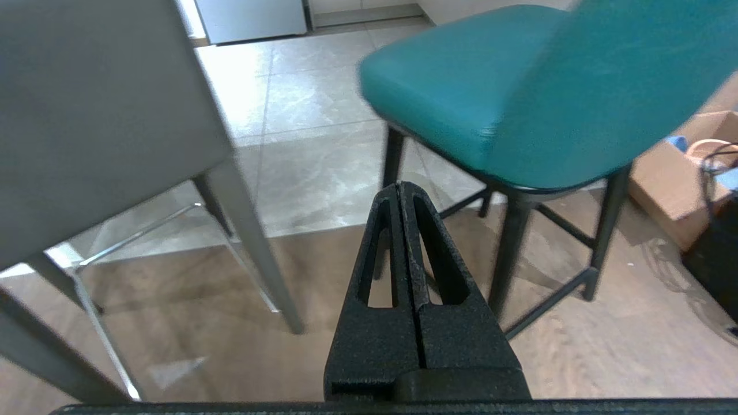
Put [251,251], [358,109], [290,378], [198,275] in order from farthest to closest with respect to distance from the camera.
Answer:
[358,109]
[198,275]
[290,378]
[251,251]

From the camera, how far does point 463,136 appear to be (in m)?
0.459

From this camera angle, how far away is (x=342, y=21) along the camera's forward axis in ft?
8.022

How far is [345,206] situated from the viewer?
1243 mm

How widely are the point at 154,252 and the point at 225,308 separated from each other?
13.52 inches

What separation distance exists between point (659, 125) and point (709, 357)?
0.761 m

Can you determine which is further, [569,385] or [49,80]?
[569,385]

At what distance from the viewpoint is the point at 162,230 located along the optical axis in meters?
1.211

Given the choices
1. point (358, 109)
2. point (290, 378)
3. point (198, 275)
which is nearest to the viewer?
point (290, 378)

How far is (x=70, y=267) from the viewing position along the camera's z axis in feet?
3.726

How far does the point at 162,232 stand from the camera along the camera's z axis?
1204 mm

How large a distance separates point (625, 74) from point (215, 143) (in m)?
0.486

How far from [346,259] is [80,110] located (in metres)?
0.770

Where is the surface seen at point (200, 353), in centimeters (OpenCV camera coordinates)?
(-41.9, 35.6, 91.5)

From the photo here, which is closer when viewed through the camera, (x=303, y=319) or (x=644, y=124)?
(x=644, y=124)

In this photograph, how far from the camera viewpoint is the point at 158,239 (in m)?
1.184

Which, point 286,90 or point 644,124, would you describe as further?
point 286,90

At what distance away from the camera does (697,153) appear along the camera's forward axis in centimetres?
106.9

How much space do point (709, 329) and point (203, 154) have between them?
115.9cm

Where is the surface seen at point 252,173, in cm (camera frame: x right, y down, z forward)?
(-44.6, -13.5, 140.2)

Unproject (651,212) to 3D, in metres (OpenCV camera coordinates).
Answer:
(0.842, 0.011, 1.110)

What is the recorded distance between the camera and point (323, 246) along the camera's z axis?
3.686 feet

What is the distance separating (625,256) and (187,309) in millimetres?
1214
